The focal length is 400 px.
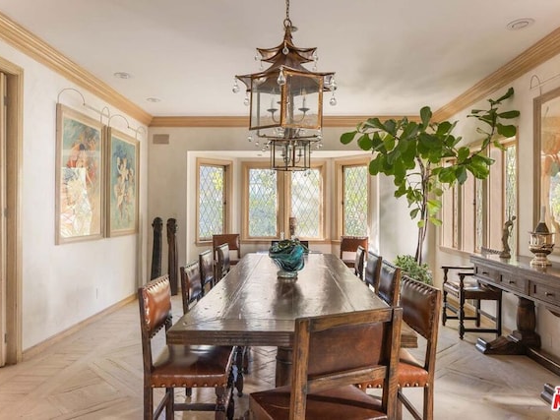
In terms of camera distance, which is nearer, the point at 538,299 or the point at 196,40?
the point at 538,299

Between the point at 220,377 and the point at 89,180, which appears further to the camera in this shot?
the point at 89,180

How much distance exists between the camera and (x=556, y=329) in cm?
327

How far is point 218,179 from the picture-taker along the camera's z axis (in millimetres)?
6946

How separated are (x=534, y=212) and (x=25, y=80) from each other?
451 cm

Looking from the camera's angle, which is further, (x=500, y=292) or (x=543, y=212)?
(x=500, y=292)

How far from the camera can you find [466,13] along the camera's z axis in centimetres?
286

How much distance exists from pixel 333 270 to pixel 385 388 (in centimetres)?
168

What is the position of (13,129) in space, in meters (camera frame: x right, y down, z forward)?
(-2.14, -0.65, 3.27)

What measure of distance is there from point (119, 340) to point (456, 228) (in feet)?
14.0

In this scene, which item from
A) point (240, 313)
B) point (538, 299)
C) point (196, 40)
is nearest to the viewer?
point (240, 313)

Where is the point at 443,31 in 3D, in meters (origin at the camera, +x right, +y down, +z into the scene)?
(1.29, -1.40, 3.17)

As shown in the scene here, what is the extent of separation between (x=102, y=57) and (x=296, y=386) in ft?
12.0

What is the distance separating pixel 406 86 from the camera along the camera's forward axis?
456 cm

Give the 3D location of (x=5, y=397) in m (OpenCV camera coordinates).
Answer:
(-1.84, 1.26, 2.73)

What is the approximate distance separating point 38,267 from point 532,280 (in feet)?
13.1

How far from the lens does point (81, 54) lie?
3.73 meters

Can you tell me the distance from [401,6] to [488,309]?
3407 mm

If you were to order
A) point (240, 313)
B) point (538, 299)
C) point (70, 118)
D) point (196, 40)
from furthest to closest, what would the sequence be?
1. point (70, 118)
2. point (196, 40)
3. point (538, 299)
4. point (240, 313)

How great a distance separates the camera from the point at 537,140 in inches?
137

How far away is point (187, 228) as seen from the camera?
6.13 metres

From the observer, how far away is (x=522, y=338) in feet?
11.6

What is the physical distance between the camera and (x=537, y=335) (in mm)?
3510
